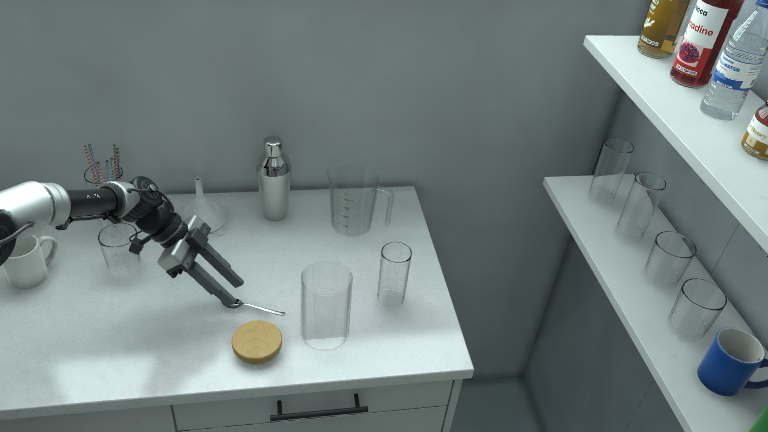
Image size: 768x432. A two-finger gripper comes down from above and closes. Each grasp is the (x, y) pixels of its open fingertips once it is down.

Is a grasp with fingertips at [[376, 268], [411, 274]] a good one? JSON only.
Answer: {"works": true}

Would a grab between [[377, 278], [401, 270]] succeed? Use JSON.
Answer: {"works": false, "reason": "finger_hits_object"}

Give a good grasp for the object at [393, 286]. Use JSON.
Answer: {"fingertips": [[377, 270], [413, 270]]}

